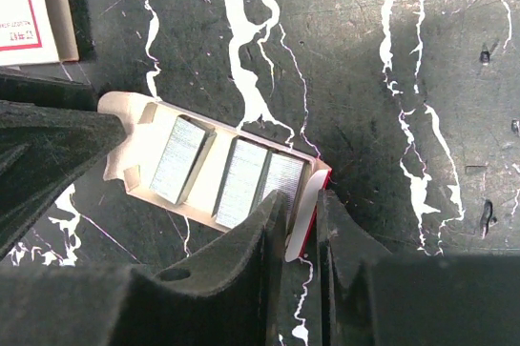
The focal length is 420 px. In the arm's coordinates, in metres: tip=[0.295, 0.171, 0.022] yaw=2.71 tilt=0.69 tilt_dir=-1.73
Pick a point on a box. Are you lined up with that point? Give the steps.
Box: pixel (240, 165)
Going straight down, the gripper lands at: (301, 196)
Gap right in the picture ~ -0.023 m
Gap up in the picture ~ 0.010 m
Picture right, in the arm's axes = (cos(yaw), sin(yaw)) = (cos(2.71), sin(2.71)) = (-0.908, 0.418)
Picture up, in the arm's axes = (-sin(yaw), cos(yaw)) = (-0.418, -0.908)
Move = gap right * picture right + gap up * picture up = -0.023 * (-0.908, 0.418) + 0.010 * (-0.418, -0.908) = (0.017, -0.019) m
New position = tip + move = (0.295, 0.171) + (0.017, -0.019) = (0.312, 0.152) m
Distance to move = sqrt(0.017**2 + (-0.019)**2) = 0.025 m
Lined up (within 0.02 m)? 0.025 >= 0.02, so no
